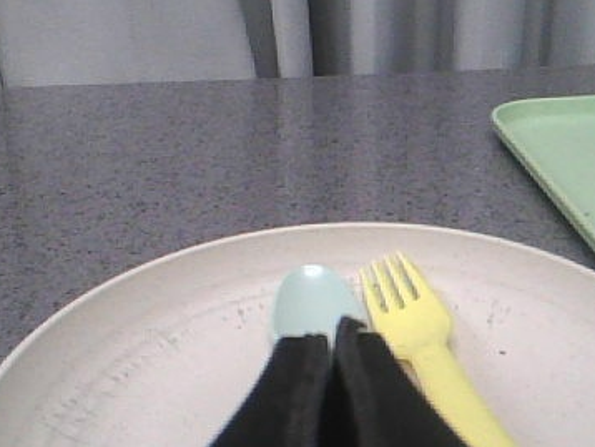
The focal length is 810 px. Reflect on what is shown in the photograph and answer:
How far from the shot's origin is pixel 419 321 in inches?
10.88

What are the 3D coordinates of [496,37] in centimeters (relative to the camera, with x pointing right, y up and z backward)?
(15.6, 14.6, -63.2)

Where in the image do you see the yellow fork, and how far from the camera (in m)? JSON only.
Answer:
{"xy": [414, 318], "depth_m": 0.279}

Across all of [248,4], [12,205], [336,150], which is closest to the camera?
[12,205]

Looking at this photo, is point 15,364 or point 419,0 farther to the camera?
point 419,0

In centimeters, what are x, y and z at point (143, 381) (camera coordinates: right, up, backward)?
(-4.9, -5.1, -26.7)

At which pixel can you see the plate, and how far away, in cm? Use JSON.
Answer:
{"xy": [112, 419], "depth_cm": 25.1}

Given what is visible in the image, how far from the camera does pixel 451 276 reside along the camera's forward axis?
0.986 ft

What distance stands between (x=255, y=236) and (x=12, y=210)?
166 millimetres

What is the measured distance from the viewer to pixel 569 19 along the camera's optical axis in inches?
25.22

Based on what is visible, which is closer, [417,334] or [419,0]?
[417,334]

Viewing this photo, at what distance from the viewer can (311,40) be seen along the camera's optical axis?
63.9 cm

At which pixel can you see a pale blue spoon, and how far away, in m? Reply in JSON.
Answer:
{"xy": [308, 301], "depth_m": 0.294}

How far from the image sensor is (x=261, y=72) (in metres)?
0.651

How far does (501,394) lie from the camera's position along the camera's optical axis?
10.08 inches

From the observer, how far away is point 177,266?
29.5cm

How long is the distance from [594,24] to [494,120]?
232 mm

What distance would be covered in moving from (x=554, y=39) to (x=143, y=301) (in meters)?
0.484

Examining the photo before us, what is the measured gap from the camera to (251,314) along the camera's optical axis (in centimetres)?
29.9

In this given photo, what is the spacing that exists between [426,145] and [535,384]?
0.783 ft
